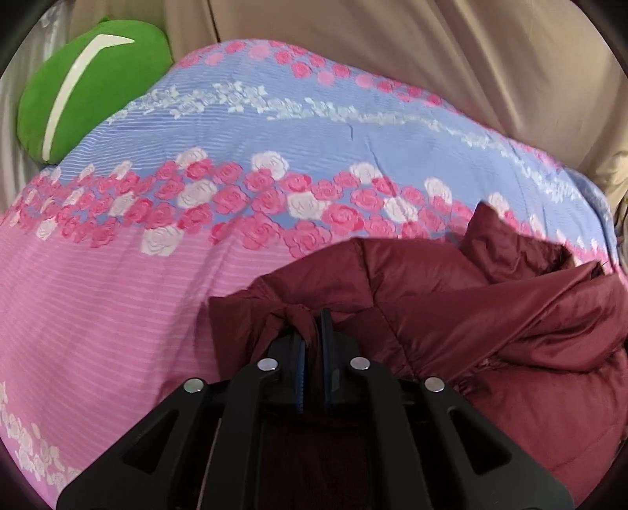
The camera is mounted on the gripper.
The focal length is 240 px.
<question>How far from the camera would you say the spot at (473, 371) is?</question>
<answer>Looks like 102 millimetres.</answer>
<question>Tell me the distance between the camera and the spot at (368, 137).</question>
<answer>Maybe 280 millimetres.</answer>
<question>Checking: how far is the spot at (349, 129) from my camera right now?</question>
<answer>It's about 289 millimetres away.</answer>
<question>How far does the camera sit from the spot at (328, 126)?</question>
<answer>Close to 290 millimetres.</answer>
